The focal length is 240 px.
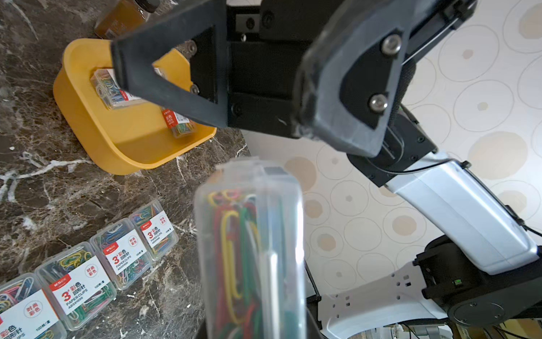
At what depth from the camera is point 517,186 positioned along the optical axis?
0.585m

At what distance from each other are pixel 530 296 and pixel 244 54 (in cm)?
40.0

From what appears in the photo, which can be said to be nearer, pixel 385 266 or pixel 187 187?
pixel 187 187

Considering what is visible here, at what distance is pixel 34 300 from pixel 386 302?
1.407 ft

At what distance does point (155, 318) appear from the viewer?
0.316m

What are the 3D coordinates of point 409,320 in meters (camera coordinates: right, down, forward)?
(0.216, 0.223, 0.386)

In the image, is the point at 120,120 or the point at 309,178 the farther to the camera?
the point at 309,178

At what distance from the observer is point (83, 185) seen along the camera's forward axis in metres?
0.291

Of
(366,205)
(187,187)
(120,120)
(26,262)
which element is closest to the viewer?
(26,262)

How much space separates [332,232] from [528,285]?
50.1cm

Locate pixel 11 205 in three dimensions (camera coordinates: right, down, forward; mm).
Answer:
(-260, 34, 226)

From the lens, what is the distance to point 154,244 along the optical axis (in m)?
0.322

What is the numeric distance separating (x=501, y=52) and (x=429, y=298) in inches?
20.18

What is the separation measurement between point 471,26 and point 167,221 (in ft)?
2.305

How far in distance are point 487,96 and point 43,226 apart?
80.9 cm

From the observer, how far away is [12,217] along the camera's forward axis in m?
0.224

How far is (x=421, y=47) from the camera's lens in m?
0.189

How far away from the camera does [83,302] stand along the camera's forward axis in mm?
234

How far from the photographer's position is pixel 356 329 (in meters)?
0.402

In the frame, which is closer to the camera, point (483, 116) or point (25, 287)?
point (25, 287)

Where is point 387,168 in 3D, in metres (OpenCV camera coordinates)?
(0.115, 0.000, 0.251)

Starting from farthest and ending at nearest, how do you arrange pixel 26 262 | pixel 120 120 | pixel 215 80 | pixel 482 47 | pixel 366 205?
pixel 366 205 → pixel 482 47 → pixel 120 120 → pixel 26 262 → pixel 215 80

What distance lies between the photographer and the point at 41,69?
29.2 cm
